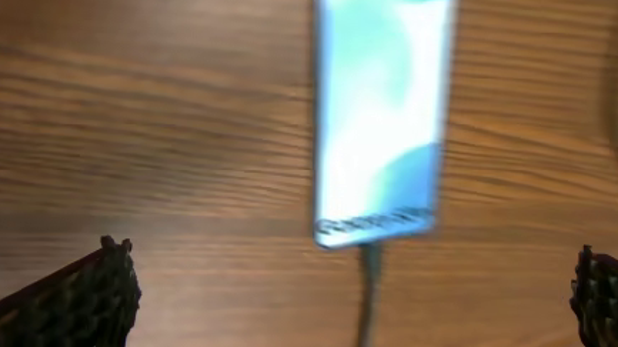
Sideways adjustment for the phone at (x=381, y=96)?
0.5 in right to line up with the phone at (x=381, y=96).
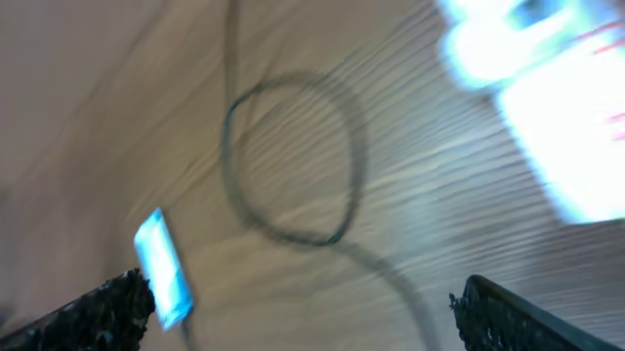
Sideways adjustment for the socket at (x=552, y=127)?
6.2 in right to line up with the socket at (x=552, y=127).
